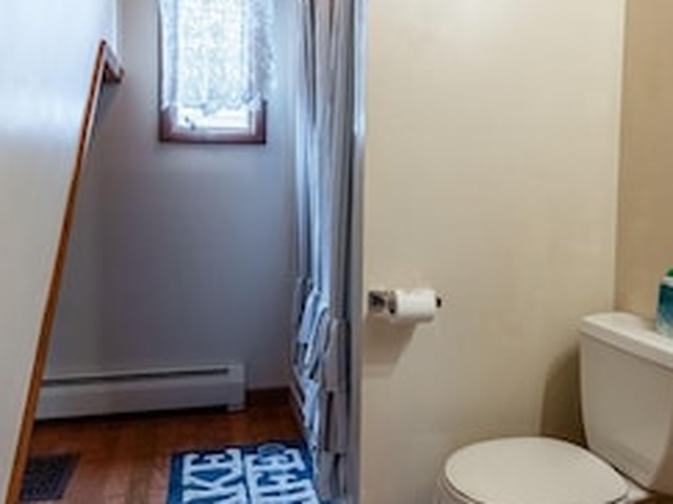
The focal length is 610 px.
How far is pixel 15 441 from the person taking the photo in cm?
125

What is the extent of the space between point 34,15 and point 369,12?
84 centimetres

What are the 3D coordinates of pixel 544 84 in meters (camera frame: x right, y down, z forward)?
(0.63, -0.51, 1.80)

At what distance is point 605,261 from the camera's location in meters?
1.90

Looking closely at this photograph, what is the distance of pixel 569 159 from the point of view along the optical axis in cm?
185

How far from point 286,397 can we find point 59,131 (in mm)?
1925

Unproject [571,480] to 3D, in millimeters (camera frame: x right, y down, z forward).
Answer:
(572, 543, 1506)

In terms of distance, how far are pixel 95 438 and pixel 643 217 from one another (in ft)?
7.70

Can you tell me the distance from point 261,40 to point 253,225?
893 millimetres

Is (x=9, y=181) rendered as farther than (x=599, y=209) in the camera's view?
No

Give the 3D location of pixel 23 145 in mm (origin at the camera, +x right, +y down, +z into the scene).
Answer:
(-612, -216, 1204)

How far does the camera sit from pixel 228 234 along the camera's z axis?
3.00 m

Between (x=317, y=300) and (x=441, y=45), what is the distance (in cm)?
103

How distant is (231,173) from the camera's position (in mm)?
2967

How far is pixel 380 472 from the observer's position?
71.7 inches

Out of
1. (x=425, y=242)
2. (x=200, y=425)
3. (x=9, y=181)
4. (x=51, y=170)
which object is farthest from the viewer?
(x=200, y=425)

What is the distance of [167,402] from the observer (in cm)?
296

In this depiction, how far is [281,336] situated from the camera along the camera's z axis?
123 inches

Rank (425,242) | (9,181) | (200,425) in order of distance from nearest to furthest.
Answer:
(9,181)
(425,242)
(200,425)

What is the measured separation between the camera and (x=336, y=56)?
1987mm

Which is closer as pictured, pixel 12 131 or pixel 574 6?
pixel 12 131

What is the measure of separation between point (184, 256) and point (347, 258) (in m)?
1.31

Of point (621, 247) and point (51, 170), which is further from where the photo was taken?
point (621, 247)
